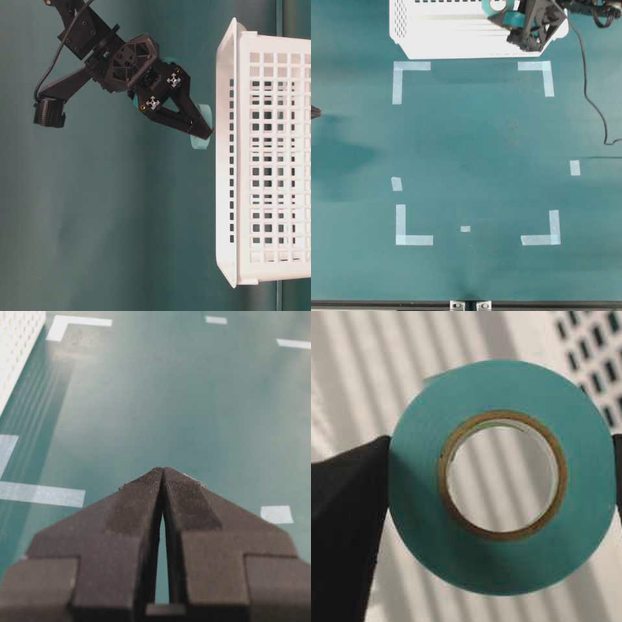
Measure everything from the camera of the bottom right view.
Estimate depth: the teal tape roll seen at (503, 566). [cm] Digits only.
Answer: 15
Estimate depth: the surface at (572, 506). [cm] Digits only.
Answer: 15
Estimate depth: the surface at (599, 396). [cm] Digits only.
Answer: 31
